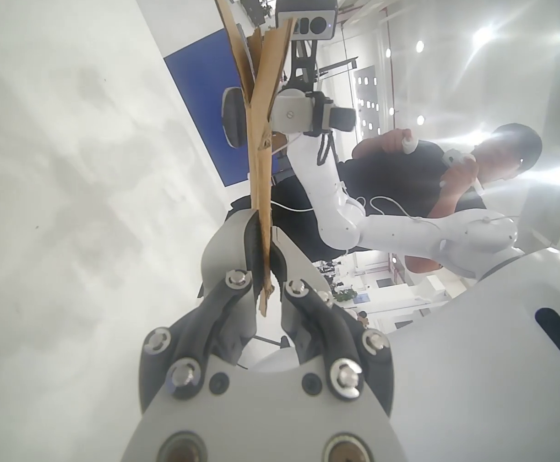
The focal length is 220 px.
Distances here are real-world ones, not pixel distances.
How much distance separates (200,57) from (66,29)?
0.384m

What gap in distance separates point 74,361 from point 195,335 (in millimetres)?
203

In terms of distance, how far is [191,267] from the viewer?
38.0cm

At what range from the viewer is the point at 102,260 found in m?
0.222

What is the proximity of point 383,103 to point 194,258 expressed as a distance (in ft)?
23.631

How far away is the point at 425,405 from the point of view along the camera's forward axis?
0.261 m

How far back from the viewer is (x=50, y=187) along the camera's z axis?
185 millimetres

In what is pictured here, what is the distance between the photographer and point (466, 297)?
34.5cm

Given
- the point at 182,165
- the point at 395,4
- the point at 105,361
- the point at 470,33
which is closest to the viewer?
the point at 105,361

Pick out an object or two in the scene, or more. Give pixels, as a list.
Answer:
- cardboard (258,127)

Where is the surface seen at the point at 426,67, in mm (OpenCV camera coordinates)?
(3235, -3598, 4739)

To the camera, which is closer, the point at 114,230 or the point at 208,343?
the point at 208,343

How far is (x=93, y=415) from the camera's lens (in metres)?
0.171

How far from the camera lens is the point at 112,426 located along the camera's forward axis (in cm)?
18.4

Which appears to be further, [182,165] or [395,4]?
[395,4]

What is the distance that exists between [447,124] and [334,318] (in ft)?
20.086

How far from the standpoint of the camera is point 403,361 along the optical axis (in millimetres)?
313

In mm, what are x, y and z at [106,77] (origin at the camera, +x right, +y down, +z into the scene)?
(-246, -219, 281)
